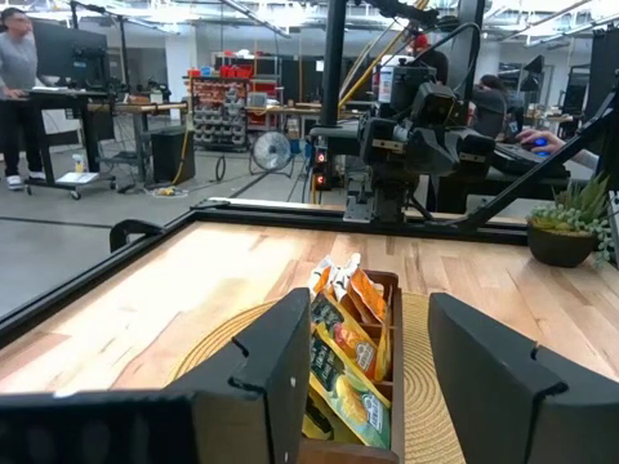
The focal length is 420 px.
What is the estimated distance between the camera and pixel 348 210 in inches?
30.69

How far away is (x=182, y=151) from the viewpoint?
3892mm

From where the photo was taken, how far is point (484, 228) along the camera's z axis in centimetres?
73.2

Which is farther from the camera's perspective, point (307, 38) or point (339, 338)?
point (307, 38)

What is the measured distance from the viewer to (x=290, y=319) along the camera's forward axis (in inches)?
3.38

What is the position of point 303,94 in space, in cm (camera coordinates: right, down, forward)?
(-5.8, -154.0, 470.9)

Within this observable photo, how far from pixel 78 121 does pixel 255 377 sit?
452.8cm

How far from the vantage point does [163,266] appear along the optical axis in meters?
0.607

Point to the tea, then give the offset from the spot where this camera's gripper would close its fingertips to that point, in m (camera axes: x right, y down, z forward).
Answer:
[347,348], offset (0.013, 0.072, 0.219)

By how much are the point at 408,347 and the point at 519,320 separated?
156 millimetres

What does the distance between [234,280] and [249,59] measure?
4.602 meters

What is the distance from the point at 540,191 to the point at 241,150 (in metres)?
4.340

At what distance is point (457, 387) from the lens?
85 mm

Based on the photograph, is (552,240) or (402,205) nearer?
(552,240)

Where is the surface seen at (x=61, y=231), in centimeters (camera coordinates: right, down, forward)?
(-166.2, -0.4, 290.2)

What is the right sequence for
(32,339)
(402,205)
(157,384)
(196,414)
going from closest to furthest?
(196,414) < (157,384) < (32,339) < (402,205)

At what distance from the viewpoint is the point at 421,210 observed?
29.52 inches

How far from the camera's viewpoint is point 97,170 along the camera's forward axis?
388.2 centimetres
